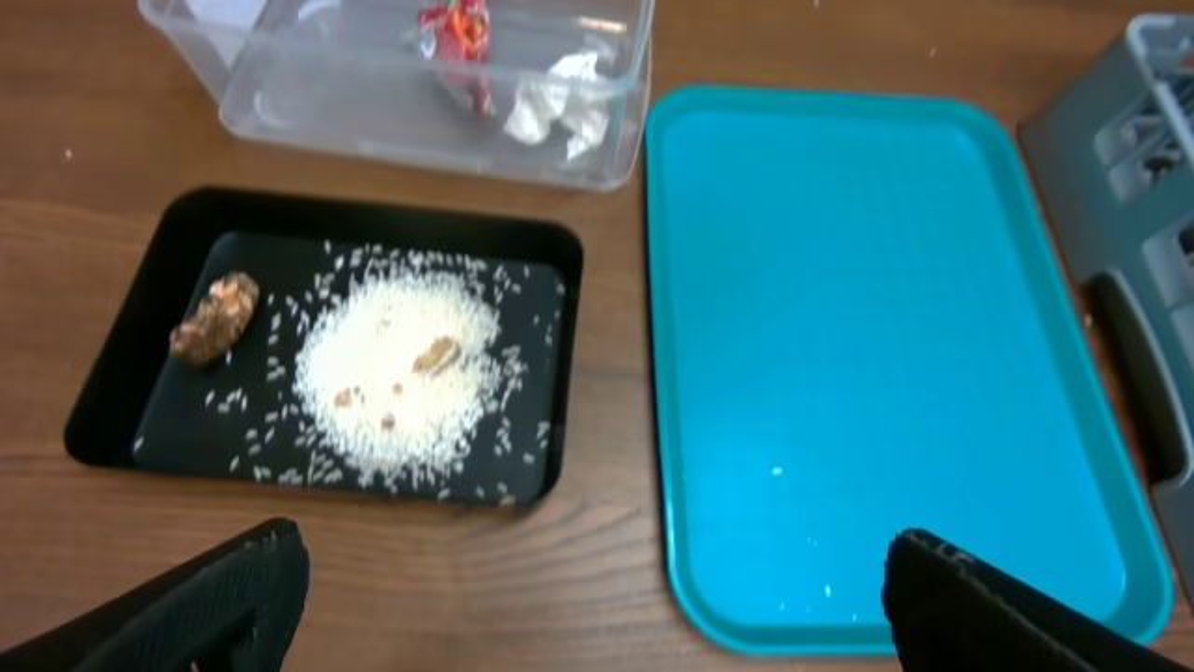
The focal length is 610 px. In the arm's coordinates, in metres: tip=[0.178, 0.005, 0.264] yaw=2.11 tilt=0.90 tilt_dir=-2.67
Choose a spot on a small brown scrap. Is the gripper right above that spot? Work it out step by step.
Small brown scrap: pixel (209, 333)
Going straight down, the gripper lands at: (553, 602)
Offset right in the picture ~ -0.213 m
Offset up in the picture ~ 0.145 m
Picture right, in the arm's axes = (cos(yaw), sin(yaw)) = (cos(2.11), sin(2.11)) = (-0.513, 0.858)
Picture up, in the arm's axes = (-sin(yaw), cos(yaw)) = (-0.858, -0.513)
Move = offset right * picture right + offset up * picture up = -0.213 * (-0.513, 0.858) + 0.145 * (-0.858, -0.513) = (-0.015, -0.257) m
New position = tip + move = (0.178, 0.005) + (-0.015, -0.257) = (0.163, -0.252) m
Distance to move = sqrt((-0.015)**2 + (-0.257)**2) = 0.257 m
Lined up (within 0.02 m)? 0.257 >= 0.02, so no
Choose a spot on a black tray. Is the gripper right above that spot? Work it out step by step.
Black tray: pixel (142, 426)
Going straight down, the gripper lands at: (553, 602)
Offset right in the picture ~ -0.251 m
Offset up in the picture ~ 0.093 m
Picture right, in the arm's axes = (cos(yaw), sin(yaw)) = (cos(2.11), sin(2.11)) = (-0.513, 0.858)
Picture up, in the arm's axes = (-sin(yaw), cos(yaw)) = (-0.858, -0.513)
Move = offset right * picture right + offset up * picture up = -0.251 * (-0.513, 0.858) + 0.093 * (-0.858, -0.513) = (0.049, -0.263) m
New position = tip + move = (0.178, 0.005) + (0.049, -0.263) = (0.227, -0.258) m
Distance to move = sqrt(0.049**2 + (-0.263)**2) = 0.268 m
Lined up (within 0.02 m)? 0.268 >= 0.02, so no
